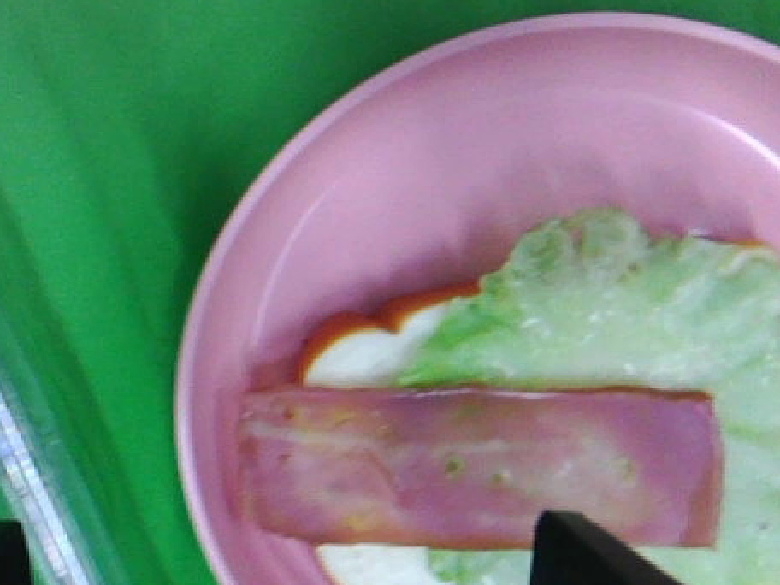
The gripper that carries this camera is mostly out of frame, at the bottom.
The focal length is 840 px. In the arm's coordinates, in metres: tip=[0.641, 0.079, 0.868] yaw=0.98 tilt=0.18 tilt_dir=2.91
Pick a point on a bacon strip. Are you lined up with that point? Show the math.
Bacon strip: pixel (419, 467)
Spot straight below the gripper: (296, 391)
Gap right in the picture ≈ 0.033 m
Gap up in the picture ≈ -0.017 m
Picture right, in the arm's axes = (cos(yaw), sin(yaw)) = (cos(0.98), sin(0.98)) = (0.557, 0.830)
Picture up, in the arm's axes = (-sin(yaw), cos(yaw)) = (-0.830, 0.557)
Move = gap right · picture right + gap up · picture up = 0.033 · (0.557, 0.830) + (-0.017) · (-0.830, 0.557) = (0.032, 0.018) m
New position = tip + move = (0.641, 0.079) + (0.032, 0.018) = (0.673, 0.097) m
Distance to move = √(0.032² + 0.018²) = 0.037 m
Lined up (within 0.02 m)? 0.037 ≥ 0.02, so no
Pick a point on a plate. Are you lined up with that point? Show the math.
Plate: pixel (688, 125)
Spot straight below the gripper: (296, 391)
Gap right in the picture ≈ 0.099 m
Gap up in the picture ≈ 0.071 m
Picture right, in the arm's axes = (cos(yaw), sin(yaw)) = (cos(0.98), sin(0.98)) = (0.557, 0.830)
Picture up, in the arm's axes = (-sin(yaw), cos(yaw)) = (-0.830, 0.557)
Move = gap right · picture right + gap up · picture up = 0.099 · (0.557, 0.830) + 0.071 · (-0.830, 0.557) = (-0.004, 0.122) m
New position = tip + move = (0.641, 0.079) + (-0.004, 0.122) = (0.637, 0.201) m
Distance to move = √((-0.004)² + 0.122²) = 0.122 m
Lined up (within 0.02 m)? 0.122 ≥ 0.02, so no
